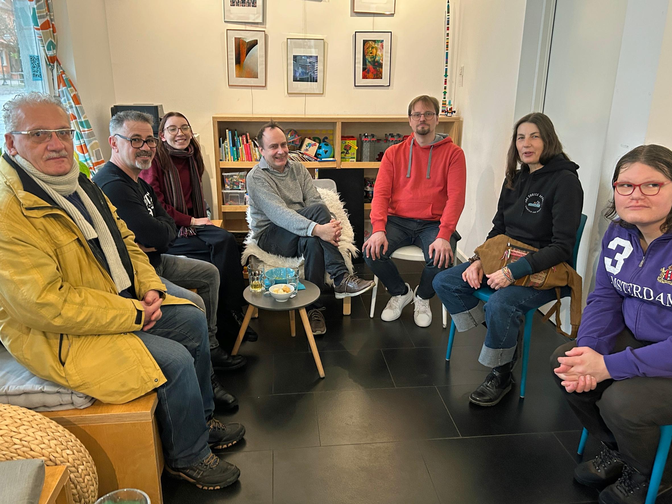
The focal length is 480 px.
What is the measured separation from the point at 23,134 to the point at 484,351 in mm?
1942

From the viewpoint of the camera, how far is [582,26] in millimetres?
2666

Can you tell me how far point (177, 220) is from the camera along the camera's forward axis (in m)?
2.82

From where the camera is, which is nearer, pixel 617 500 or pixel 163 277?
pixel 617 500

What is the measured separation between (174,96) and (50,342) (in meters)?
3.31

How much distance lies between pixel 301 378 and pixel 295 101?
283 centimetres

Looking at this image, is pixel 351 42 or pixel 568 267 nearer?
pixel 568 267

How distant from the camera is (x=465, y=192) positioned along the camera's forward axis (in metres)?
3.10

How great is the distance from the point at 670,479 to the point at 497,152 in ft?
7.77

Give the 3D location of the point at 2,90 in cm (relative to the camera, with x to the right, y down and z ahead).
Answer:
(-190, -92, 277)

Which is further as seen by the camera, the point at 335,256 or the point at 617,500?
the point at 335,256

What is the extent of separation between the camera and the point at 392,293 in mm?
3047

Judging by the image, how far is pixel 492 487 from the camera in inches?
68.2

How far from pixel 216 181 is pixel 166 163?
155cm

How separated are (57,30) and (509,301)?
3.46m

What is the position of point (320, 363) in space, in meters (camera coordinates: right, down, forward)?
(-0.08, 0.55, 2.39)

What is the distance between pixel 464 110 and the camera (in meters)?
4.13

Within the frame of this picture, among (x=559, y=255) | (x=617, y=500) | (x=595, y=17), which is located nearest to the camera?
(x=617, y=500)

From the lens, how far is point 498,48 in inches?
134

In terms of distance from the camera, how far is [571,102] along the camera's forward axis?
277 cm

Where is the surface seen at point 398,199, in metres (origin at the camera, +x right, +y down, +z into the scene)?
(0.40, -0.34, 3.09)

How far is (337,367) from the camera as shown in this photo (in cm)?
251

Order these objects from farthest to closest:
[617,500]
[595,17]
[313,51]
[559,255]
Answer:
1. [313,51]
2. [595,17]
3. [559,255]
4. [617,500]
